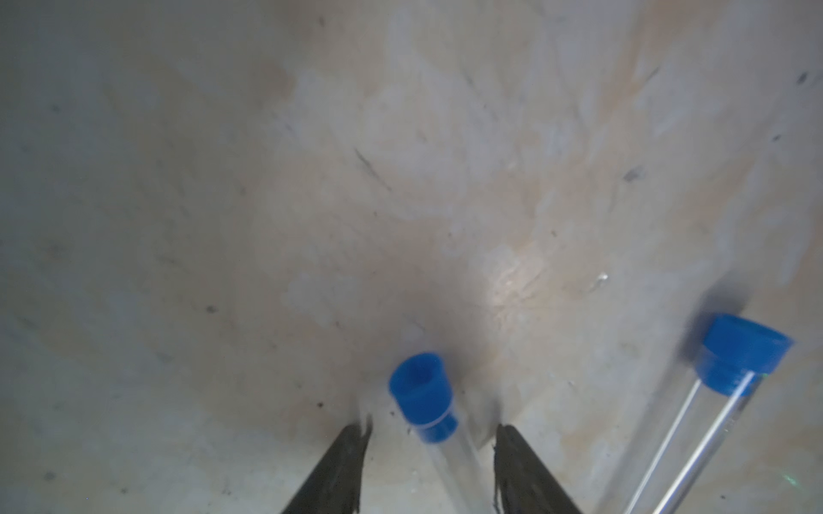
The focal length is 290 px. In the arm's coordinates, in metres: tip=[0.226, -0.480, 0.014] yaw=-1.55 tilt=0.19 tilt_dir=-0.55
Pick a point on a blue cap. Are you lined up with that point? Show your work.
Blue cap: pixel (741, 347)
Where the gripper would land: (421, 435)
Error right in the picture ≈ 0.089 m
Error up in the picture ≈ 0.033 m
Picture right, in the arm's axes = (cos(yaw), sin(yaw)) = (cos(-1.55), sin(-1.55)) = (0.021, -1.000)
Picture up, in the arm's axes = (-sin(yaw), cos(yaw)) = (1.000, 0.021)
Move = error right × picture right + error up × picture up = 0.089 × (0.021, -1.000) + 0.033 × (1.000, 0.021) = (0.035, -0.088) m
Goal = tip + move = (0.226, -0.480) + (0.035, -0.088) = (0.261, -0.568) m
Distance to move = √(0.035² + (-0.088)²) = 0.095 m
Lined up (within 0.02 m)? 0.095 ≥ 0.02, so no
